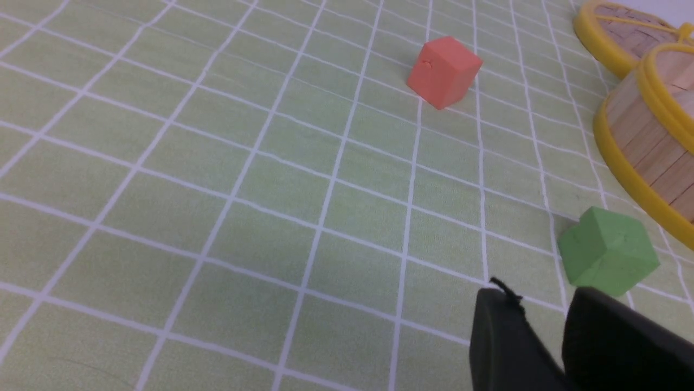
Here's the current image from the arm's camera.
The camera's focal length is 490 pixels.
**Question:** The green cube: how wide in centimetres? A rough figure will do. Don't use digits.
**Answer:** Six centimetres.

